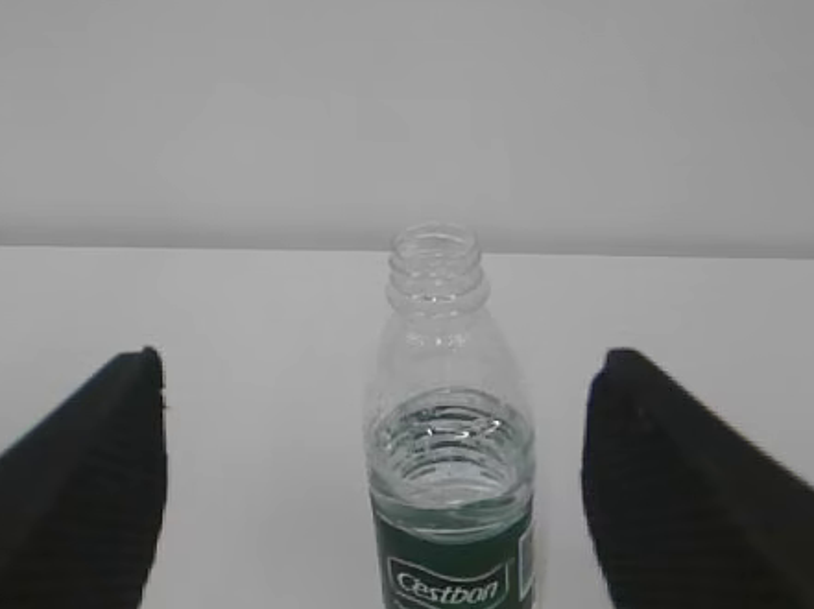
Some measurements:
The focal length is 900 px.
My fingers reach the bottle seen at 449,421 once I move 0.028 metres right, 0.113 metres down and 0.134 metres forward.
